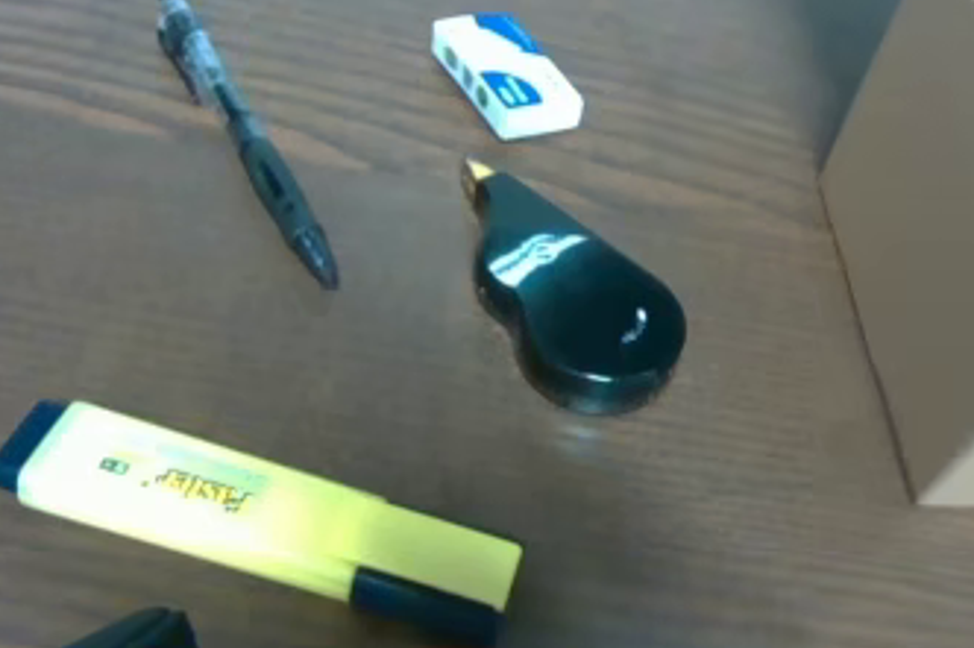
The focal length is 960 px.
Q: In the image, to move the highlighter located at 112,473 to the eraser located at 517,89, is the direction down or up?
[a] down [b] up
A: b
Q: To bring the eraser located at 517,89 to the pen located at 177,30, is the motion to the right or to the left in the image?
[a] left [b] right
A: a
Q: If the pen located at 177,30 were pushed to the highlighter located at 112,473, would it move closer to the viewer or farther from the viewer?
[a] farther [b] closer
A: b
Q: Does the highlighter located at 112,473 have a width larger than 0.01 metres?
[a] No [b] Yes
A: b
